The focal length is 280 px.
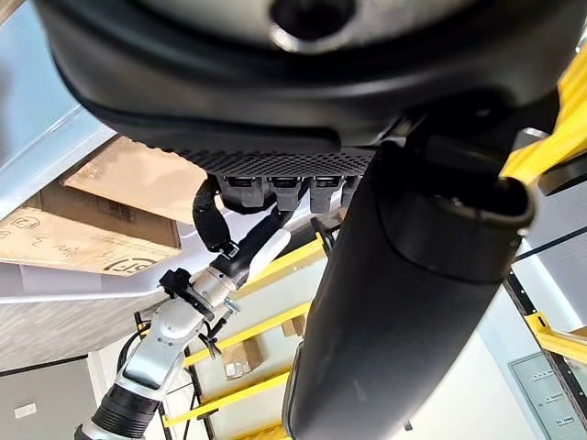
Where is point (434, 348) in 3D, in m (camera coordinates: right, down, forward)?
(0.028, 0.025, 0.061)

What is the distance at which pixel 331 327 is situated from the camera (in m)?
0.066

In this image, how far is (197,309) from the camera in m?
0.359

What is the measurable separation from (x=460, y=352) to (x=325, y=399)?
36mm

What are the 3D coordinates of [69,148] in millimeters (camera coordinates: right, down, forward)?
(-197, -69, 231)

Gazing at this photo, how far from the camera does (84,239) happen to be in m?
0.422

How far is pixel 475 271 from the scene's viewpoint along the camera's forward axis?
52 mm

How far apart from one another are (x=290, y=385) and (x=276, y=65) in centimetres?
9.1

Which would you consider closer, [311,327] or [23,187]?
[311,327]

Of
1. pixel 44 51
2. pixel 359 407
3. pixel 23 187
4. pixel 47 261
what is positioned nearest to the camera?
pixel 359 407

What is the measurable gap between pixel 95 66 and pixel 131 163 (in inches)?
14.77

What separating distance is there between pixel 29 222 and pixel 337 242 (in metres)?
0.450

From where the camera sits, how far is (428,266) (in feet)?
0.173

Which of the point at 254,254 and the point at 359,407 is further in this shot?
the point at 254,254

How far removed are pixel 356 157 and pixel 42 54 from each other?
42.3 cm

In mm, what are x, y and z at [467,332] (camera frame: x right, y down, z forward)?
(33, 21, 58)

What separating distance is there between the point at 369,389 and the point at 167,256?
580 mm

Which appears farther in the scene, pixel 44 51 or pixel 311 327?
pixel 44 51

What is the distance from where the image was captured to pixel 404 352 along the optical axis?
2.45 inches

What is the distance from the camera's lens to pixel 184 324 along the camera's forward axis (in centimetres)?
35.2

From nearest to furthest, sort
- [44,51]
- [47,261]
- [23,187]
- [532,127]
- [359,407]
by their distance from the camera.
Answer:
[532,127]
[359,407]
[23,187]
[44,51]
[47,261]

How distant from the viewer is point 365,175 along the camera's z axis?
61 millimetres

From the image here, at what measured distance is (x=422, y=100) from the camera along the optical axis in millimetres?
48
